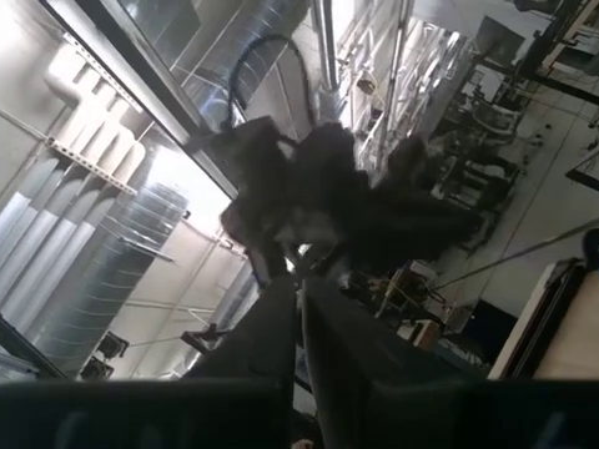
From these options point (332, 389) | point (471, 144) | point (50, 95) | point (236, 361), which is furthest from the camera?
point (471, 144)

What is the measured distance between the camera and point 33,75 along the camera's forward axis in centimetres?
185.2

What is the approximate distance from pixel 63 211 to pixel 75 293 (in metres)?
0.57

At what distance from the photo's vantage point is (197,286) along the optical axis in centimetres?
395.2

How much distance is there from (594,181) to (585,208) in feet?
9.84

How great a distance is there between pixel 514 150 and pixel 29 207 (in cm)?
430.1

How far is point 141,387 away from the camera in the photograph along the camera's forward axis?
33 mm

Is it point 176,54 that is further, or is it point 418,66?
point 418,66

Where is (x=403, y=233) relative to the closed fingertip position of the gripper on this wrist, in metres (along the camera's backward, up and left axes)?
(-0.200, 0.011, -0.075)

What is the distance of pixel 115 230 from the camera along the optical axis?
231.7 centimetres

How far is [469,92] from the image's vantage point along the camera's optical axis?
4376mm

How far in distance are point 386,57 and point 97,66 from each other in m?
3.56

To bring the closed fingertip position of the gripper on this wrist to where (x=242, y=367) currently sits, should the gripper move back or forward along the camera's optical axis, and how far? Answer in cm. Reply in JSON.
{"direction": "back", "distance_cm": 5.0}

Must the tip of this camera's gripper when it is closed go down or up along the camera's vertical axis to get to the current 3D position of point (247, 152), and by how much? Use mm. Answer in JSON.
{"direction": "up", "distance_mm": 80}

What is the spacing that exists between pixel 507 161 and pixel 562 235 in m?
1.46

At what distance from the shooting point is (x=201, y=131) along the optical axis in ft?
6.92

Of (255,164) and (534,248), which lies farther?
(534,248)

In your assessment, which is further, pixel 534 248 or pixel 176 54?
pixel 534 248

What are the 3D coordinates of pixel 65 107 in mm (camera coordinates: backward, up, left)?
(-2032, 615, 1233)

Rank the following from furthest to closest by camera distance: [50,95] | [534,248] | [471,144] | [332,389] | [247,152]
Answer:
[471,144], [534,248], [50,95], [247,152], [332,389]

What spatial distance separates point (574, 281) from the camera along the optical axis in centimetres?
70.4

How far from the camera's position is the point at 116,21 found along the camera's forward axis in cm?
132.8

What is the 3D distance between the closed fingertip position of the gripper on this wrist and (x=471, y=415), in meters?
0.07

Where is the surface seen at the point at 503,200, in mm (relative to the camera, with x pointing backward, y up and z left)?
(-4401, 255, -2116)

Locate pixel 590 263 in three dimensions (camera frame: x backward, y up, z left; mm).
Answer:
(-679, -62, -460)

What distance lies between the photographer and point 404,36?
4.56 metres
